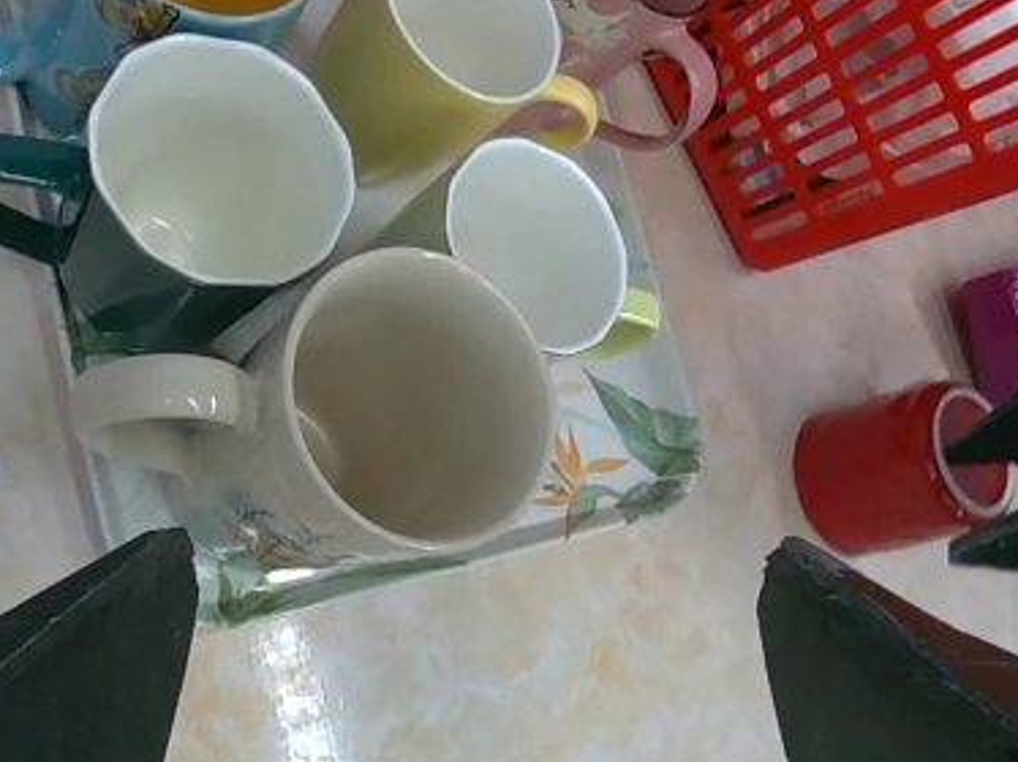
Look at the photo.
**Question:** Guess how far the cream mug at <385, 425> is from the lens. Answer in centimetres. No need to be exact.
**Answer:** 40 centimetres

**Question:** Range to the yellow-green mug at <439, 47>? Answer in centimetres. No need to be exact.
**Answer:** 42 centimetres

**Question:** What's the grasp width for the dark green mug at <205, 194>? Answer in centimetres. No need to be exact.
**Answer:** 8 centimetres

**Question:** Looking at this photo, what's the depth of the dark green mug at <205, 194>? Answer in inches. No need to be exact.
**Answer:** 13 inches

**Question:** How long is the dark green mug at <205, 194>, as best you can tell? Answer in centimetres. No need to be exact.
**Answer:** 11 centimetres

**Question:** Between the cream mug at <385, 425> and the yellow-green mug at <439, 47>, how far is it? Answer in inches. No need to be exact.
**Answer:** 6 inches

